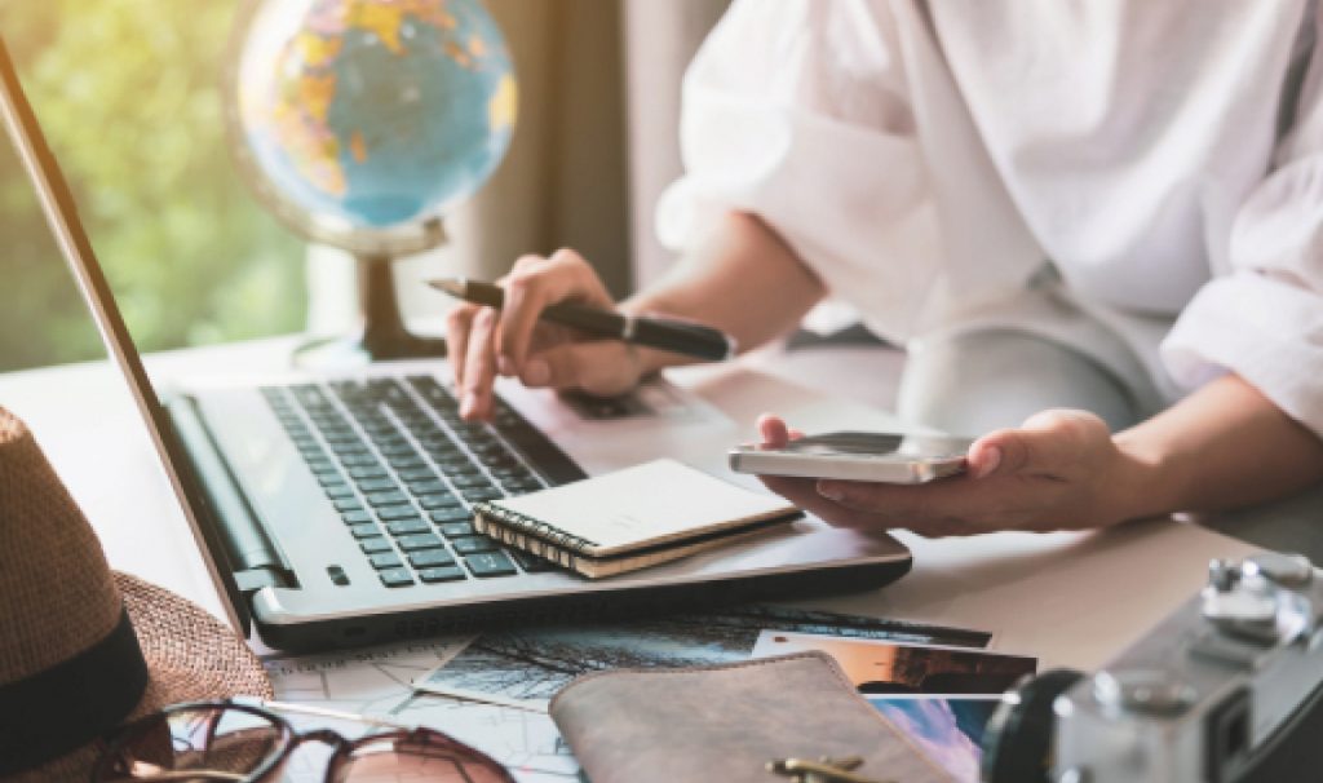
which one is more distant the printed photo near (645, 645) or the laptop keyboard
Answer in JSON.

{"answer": "laptop keyboard"}

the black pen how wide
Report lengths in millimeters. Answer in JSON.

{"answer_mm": 11}

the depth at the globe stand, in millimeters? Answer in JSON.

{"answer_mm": 1190}

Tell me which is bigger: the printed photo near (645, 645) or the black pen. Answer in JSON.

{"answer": "printed photo"}

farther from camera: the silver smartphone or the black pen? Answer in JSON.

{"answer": "black pen"}

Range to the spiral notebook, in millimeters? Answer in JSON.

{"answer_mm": 803}

